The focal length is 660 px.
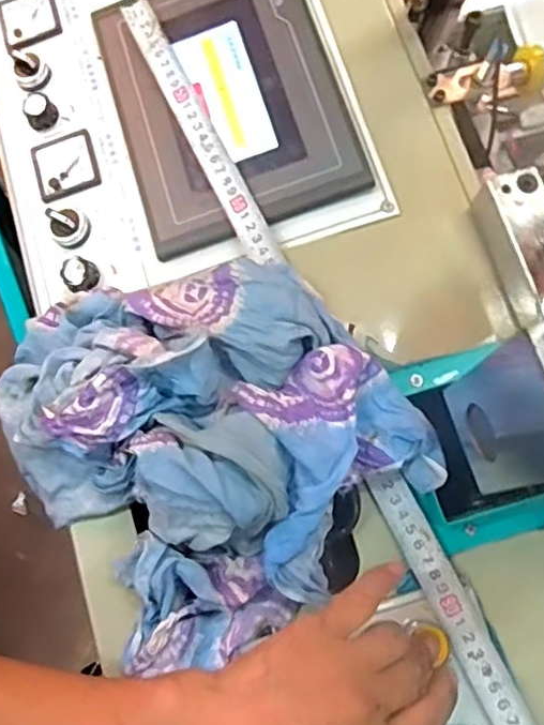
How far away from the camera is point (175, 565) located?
1.216ft

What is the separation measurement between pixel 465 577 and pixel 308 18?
41.4cm

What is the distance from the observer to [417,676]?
33.1 cm

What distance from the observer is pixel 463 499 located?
43.4 centimetres

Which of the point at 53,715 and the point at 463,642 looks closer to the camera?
the point at 53,715

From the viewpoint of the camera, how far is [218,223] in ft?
1.543

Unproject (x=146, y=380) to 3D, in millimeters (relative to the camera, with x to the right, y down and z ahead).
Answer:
(-73, 11, 373)

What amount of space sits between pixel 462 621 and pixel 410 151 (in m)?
0.320

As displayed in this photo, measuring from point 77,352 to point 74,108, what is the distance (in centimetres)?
23.5

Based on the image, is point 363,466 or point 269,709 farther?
point 363,466

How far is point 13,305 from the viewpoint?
0.559 m

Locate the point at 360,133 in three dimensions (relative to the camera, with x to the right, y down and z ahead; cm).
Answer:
(6.3, -16.4, 48.0)

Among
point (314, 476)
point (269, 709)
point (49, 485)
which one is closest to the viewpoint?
point (269, 709)

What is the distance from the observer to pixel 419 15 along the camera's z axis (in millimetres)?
500

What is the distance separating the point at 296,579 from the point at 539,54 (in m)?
0.516

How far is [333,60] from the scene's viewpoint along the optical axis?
1.633 feet

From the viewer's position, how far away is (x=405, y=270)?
1.535ft

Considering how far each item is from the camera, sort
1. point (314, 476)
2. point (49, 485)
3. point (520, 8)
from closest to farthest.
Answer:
point (314, 476), point (49, 485), point (520, 8)

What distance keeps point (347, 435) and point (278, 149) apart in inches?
8.98

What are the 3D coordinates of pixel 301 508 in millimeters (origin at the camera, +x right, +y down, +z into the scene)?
(16, 81, 364)

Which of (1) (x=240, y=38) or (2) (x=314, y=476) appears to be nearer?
(2) (x=314, y=476)

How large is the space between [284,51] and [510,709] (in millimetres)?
468

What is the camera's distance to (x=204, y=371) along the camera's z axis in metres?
0.368
